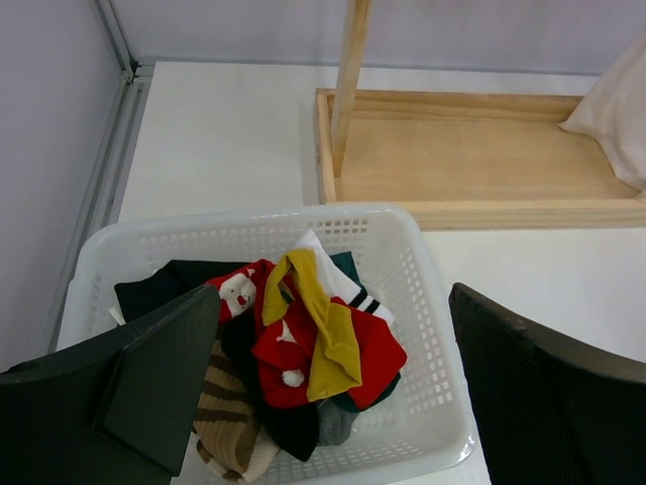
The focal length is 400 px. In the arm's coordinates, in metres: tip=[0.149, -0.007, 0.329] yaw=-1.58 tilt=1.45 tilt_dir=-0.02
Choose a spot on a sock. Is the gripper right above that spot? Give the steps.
Sock: at (337, 285)
Spot straight below the gripper: (307, 417)
Offset right in the image ~ 0.027 m
Offset up in the image ~ 0.131 m
Image right, in the arm's axes = (cos(yaw), sin(yaw)) = (cos(-1.58), sin(-1.58)) = (-0.009, -1.000)
Image up, in the arm's axes = (-sin(yaw), cos(yaw)) = (1.000, -0.009)
Move = offset right * image right + offset up * image up = 0.027 * (-0.009, -1.000) + 0.131 * (1.000, -0.009) = (0.131, -0.028) m
Target = tip + move = (0.149, -0.007) + (0.131, -0.028) = (0.280, -0.035) m
Distance to move = sqrt(0.131**2 + (-0.028)**2) = 0.134 m
Lined up (within 0.02 m)? 0.134 >= 0.02, so no
